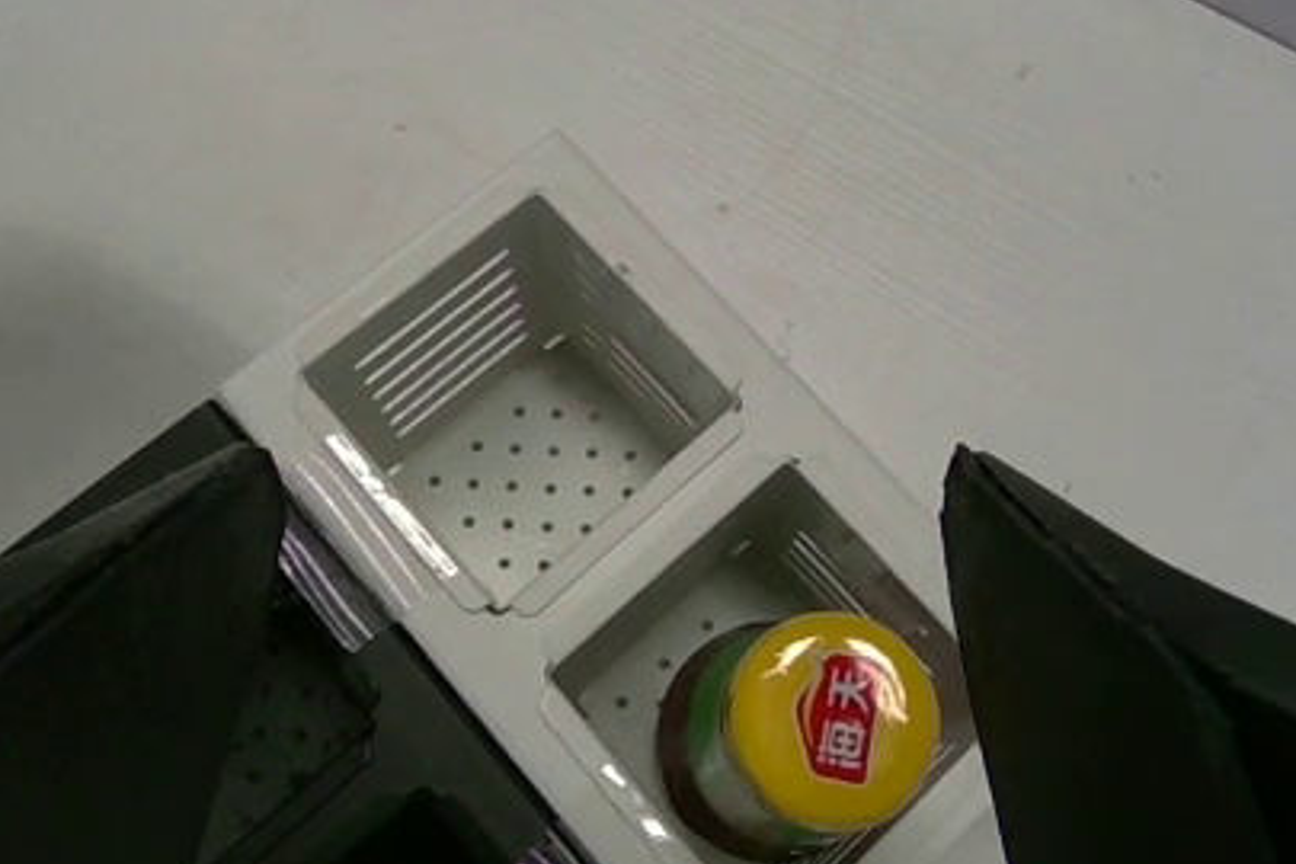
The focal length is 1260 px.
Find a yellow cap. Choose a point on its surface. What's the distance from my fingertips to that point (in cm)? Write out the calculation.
Where the fingertips would meet: at (610, 481), depth ~ 14.9 cm
Yellow cap: at (830, 705), depth ~ 19.3 cm
Forward = object depth - fingertip depth = 19.3 - 14.9 = 4.4 cm
Right of the fingertips ~ 3.2 cm
Down from the fingertips ~ 4.0 cm
Distance = sqrt(forward**2 + right**2 + down**2) = sqrt(4.4**2 + 3.2**2 + 4.0**2) = 6.8 cm
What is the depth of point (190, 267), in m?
0.445
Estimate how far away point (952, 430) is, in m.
0.435
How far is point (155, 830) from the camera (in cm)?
11.3
